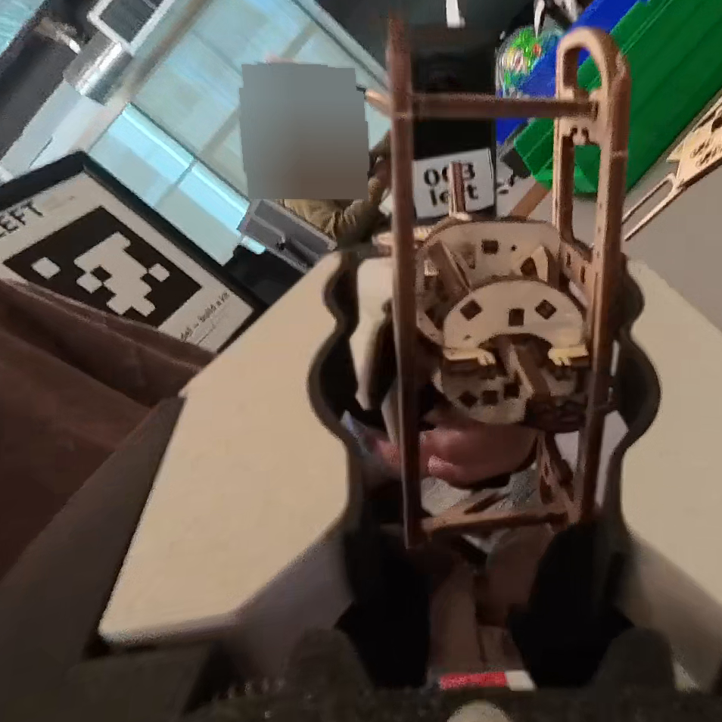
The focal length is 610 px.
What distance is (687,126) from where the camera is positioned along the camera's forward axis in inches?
22.13

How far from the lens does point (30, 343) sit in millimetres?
401

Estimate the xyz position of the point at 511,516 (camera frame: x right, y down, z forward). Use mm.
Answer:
(41, 40, 155)

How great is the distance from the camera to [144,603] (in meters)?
0.072

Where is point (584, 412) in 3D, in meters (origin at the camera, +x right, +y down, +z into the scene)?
(0.050, 0.011, 0.127)

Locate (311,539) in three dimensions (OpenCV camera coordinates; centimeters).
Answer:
(-0.4, 2.0, 7.4)

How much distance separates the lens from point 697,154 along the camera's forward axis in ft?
1.571

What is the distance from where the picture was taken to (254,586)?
7.1 centimetres

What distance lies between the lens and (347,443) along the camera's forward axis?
3.67 inches

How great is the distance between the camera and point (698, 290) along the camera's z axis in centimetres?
35.6

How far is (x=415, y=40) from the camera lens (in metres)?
0.236

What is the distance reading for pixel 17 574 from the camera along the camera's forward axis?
3.09 inches
